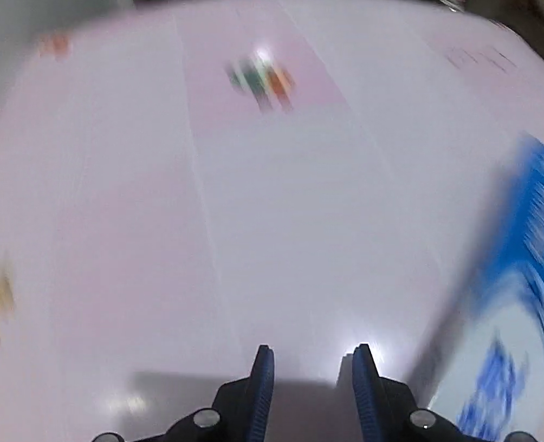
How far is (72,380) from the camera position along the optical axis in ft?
0.40

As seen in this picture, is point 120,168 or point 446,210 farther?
point 120,168

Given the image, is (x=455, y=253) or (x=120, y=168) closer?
(x=455, y=253)

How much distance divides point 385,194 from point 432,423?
0.370ft

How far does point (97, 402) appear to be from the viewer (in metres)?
0.12

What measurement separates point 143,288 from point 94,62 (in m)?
0.24

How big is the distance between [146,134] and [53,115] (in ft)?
0.36

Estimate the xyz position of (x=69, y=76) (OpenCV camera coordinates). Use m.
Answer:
(-0.190, -0.142, 0.248)

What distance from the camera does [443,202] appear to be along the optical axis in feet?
0.51

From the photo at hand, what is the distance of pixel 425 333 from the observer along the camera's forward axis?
12.5cm

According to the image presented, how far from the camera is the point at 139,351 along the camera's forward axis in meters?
0.13

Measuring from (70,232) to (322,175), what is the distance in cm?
14.0

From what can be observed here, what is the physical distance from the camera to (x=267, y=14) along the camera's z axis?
26.4 centimetres

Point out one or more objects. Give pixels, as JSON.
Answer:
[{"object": "toothpaste box", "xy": [525, 303]}]

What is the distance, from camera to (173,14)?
285 millimetres

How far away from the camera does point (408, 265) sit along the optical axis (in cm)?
14.1

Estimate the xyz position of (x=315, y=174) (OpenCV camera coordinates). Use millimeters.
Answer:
(21, -24, 168)

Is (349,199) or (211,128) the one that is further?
(211,128)
